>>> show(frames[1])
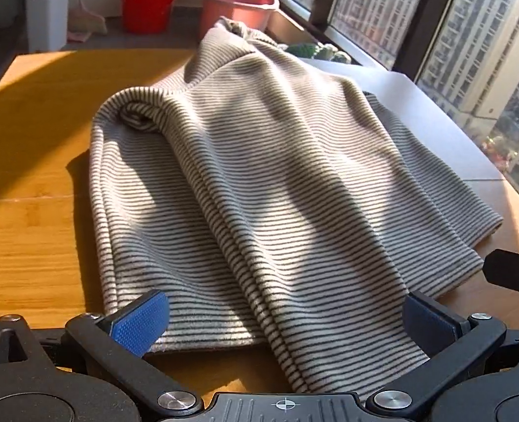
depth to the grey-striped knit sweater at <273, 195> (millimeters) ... 260
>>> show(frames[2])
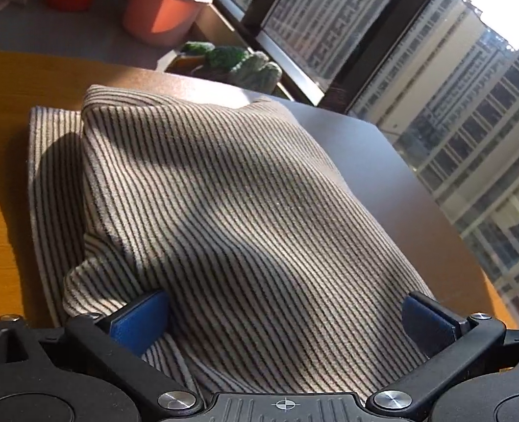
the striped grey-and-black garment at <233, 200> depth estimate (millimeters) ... 190
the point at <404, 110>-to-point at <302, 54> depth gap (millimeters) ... 336
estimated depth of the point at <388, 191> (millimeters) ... 370
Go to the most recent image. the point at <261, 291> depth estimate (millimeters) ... 158
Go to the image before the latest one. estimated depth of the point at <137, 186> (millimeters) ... 251
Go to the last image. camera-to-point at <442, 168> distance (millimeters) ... 1001
